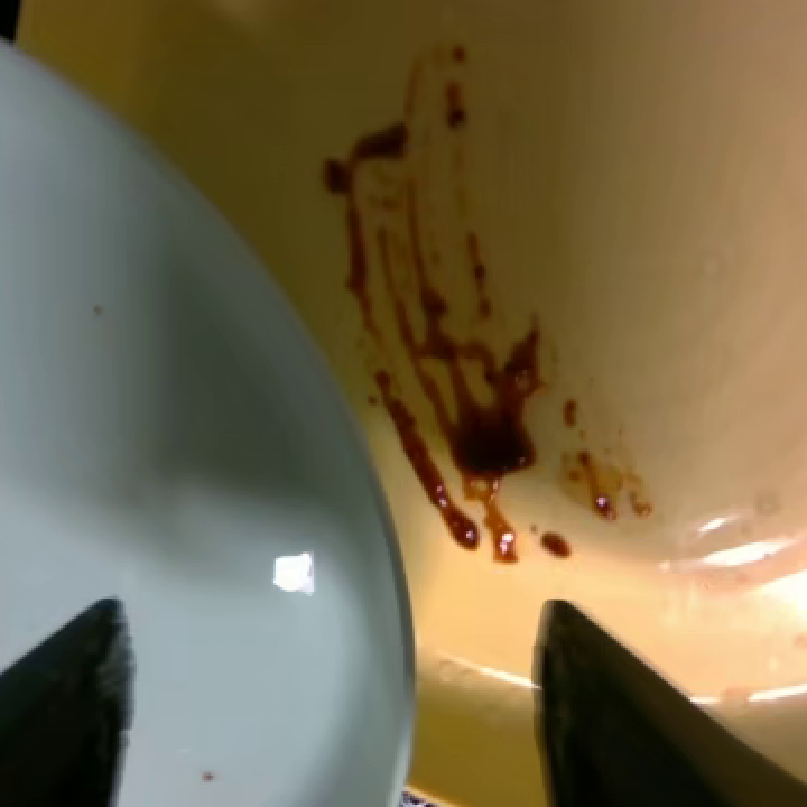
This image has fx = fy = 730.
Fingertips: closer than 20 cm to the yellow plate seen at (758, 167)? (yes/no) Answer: yes
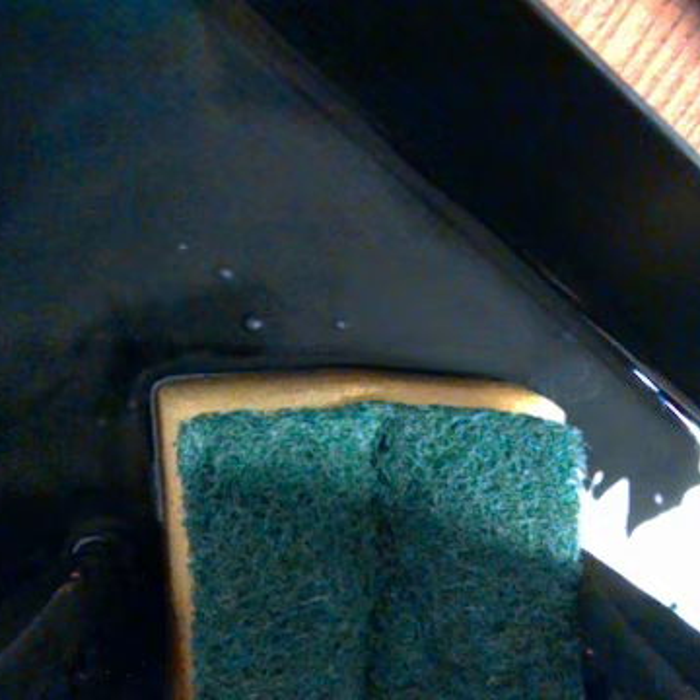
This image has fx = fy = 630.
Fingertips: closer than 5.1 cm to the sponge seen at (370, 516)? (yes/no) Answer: yes
